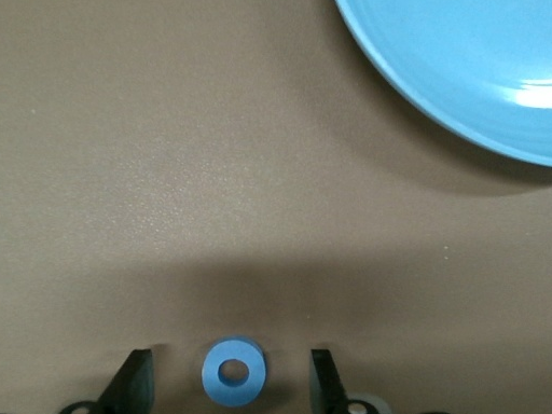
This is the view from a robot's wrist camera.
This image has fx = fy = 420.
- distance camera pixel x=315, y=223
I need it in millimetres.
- About 173mm.
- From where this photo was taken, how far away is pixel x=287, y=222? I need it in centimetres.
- About 17.2cm.
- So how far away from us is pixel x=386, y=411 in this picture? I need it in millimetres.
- About 169mm.
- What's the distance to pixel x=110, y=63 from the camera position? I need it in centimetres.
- About 17.0cm.
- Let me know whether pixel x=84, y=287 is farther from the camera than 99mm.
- Yes.
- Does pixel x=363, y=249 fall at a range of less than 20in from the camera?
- Yes.
